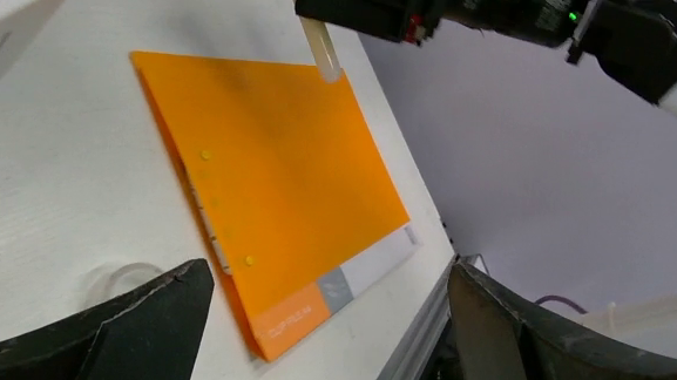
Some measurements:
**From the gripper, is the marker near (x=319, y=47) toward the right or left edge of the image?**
left

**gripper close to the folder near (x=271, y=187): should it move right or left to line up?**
left

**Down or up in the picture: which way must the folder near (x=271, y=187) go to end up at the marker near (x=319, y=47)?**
up

